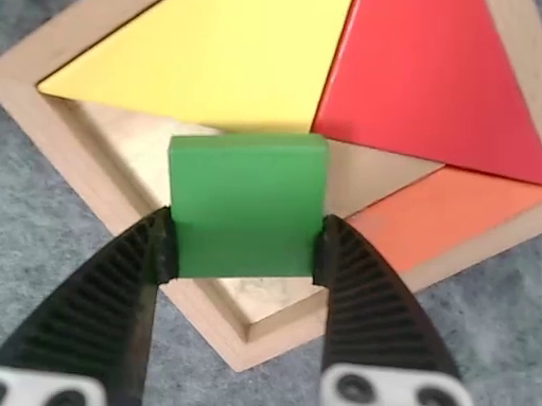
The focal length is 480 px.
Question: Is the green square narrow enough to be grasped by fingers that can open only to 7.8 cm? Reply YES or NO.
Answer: YES

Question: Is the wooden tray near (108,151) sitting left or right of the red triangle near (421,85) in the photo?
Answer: left

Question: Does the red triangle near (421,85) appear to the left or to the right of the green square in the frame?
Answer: right

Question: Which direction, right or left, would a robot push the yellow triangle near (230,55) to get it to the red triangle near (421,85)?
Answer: right

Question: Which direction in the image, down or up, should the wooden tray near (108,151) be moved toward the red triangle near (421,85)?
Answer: up

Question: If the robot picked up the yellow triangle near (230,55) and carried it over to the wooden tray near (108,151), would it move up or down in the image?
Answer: down

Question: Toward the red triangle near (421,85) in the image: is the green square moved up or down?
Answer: up

